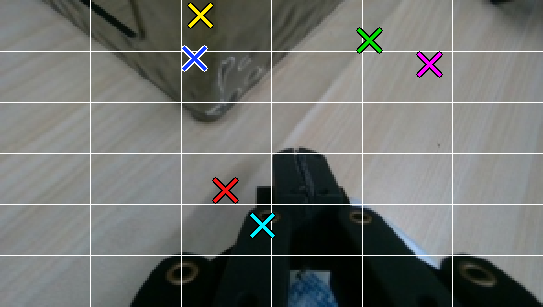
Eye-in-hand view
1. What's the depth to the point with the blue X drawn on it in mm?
102 millimeters
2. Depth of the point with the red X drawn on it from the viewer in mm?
128 millimeters
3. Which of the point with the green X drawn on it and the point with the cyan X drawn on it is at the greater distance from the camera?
the point with the green X drawn on it
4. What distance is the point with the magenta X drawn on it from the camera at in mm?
187 millimeters
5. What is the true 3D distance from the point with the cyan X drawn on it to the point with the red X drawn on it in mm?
63 millimeters
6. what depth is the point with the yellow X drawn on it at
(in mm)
85 millimeters
